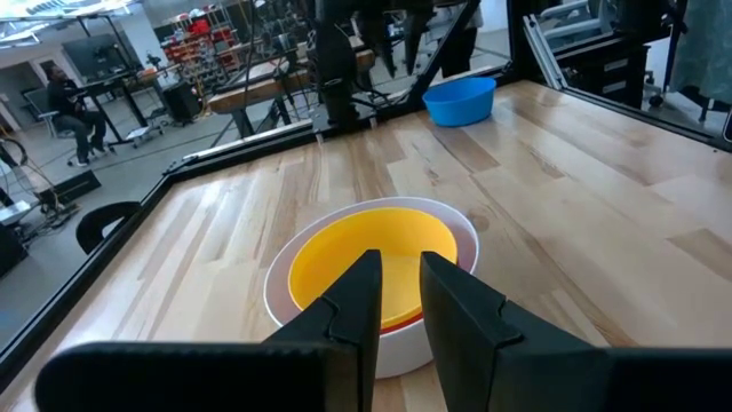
offset from gripper axis to the yellow bowl located at (378, 262) (cm; use signs: + is right and down): (-0.8, -1.0)
finger alignment to the white bowl located at (440, 337) (cm; count right and down as positive): (0.6, 0.1)
depth to the white bowl located at (440, 337) (cm): 8.5
